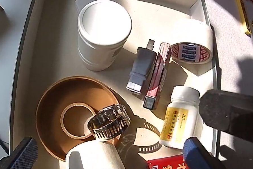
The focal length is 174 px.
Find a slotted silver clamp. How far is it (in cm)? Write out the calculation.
Location: (109, 124)
Edges: (91, 132), (127, 114)
Size in the image = √((127 − 91)² + (132 − 114)²) = 40 px
Real size ≈ 3.2 cm
Distance = focal length × real size / size in the image = 174 × 3.2 / 40 = 13.9 cm
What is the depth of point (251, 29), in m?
0.25
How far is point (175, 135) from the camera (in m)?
0.15
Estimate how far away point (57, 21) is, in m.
0.18
